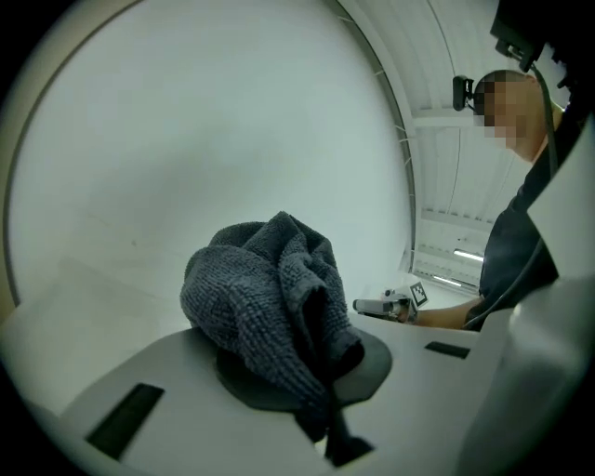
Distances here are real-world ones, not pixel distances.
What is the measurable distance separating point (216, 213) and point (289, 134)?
1.100 ft

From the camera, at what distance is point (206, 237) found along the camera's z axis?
320 mm

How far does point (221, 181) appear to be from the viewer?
1.034 ft

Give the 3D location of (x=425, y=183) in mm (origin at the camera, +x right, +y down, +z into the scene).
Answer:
(2029, -826, 1715)

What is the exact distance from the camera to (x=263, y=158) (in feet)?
1.209

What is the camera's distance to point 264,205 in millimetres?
404

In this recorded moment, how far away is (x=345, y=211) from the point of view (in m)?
0.670

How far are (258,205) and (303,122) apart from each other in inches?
13.58

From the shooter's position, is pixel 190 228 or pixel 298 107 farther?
pixel 298 107

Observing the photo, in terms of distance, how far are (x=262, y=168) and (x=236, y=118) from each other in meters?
0.158

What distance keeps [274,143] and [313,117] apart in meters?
0.226

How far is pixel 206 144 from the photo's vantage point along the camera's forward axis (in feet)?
0.883

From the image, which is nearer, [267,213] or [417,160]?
[267,213]

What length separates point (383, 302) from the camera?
0.256 meters

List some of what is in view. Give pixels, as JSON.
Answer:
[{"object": "cloth", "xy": [269, 297]}]

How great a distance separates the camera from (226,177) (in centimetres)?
32.0

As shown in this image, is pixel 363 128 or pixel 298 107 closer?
pixel 298 107

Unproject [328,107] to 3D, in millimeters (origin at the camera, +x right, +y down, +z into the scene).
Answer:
(133, -557, 479)
